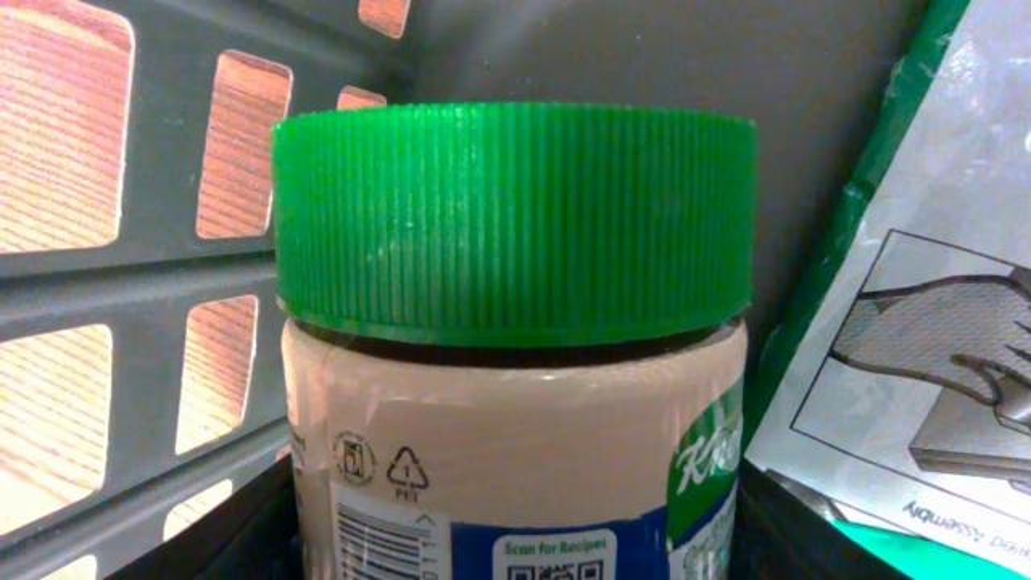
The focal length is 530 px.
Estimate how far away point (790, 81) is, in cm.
9.0
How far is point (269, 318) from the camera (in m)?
0.089
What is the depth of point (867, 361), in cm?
8.8
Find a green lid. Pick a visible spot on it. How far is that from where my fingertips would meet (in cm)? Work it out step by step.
Where the fingertips would meet: at (513, 476), depth ≈ 9.5 cm
Green lid: at (509, 226), depth ≈ 5.1 cm
Forward = object depth − fingertip depth = 5.1 − 9.5 = -4.4 cm
Right of the fingertips ≈ 0.0 cm
Down from the fingertips ≈ -4.0 cm
Total distance = √(forward² + right² + down²) = √((-4.4)² + 0.0² + (-4.0)²) = 5.9 cm
